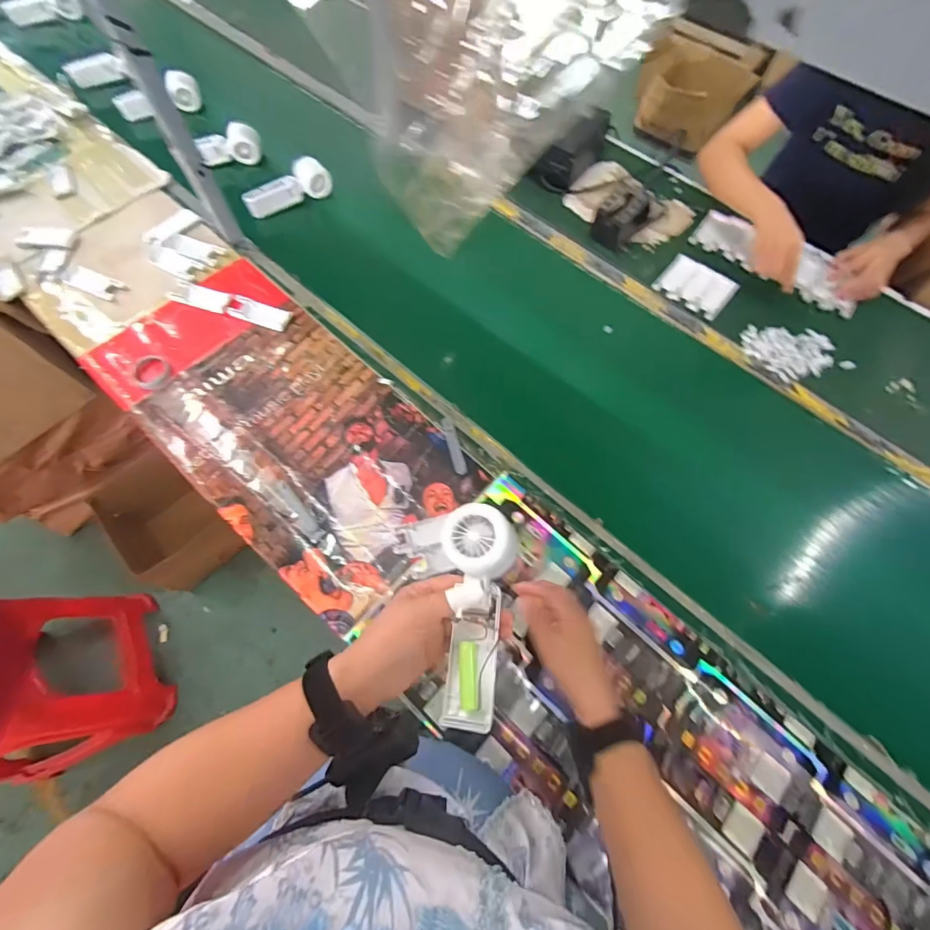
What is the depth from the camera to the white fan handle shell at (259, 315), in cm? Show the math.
Opposite edges: (229, 304), (289, 324)
Physical span parallel to the image plane ≈ 10.8 cm
Span in pixels = √((289 − 229)² + (324 − 304)²) = 63 px
Focal length ≈ 440 px
Distance from the camera = focal length × physical span ÷ span in pixels = 440 × 10.8 ÷ 63 = 75.4 cm
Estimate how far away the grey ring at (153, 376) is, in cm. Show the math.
Opposite edges: (139, 386), (168, 363)
Physical span parallel to the image plane ≈ 6.0 cm
Span in pixels = √((168 − 139)² + (386 − 363)²) = 37 px
Distance from the camera = focal length × physical span ÷ span in pixels = 440 × 6.0 ÷ 37 = 71.4 cm
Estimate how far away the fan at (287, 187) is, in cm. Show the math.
Opposite edges: (242, 201), (330, 172)
Physical span parallel to the image plane ≈ 18.4 cm
Span in pixels = √((330 − 242)² + (201 − 172)²) = 93 px
Distance from the camera = focal length × physical span ÷ span in pixels = 440 × 18.4 ÷ 93 = 87.1 cm
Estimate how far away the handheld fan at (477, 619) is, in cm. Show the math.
Opposite edges: (477, 501), (476, 733)
Physical span parallel to the image plane ≈ 18.7 cm
Span in pixels = √((477 − 476)² + (733 − 501)²) = 232 px
Distance from the camera = focal length × physical span ÷ span in pixels = 440 × 18.7 ÷ 232 = 35.5 cm
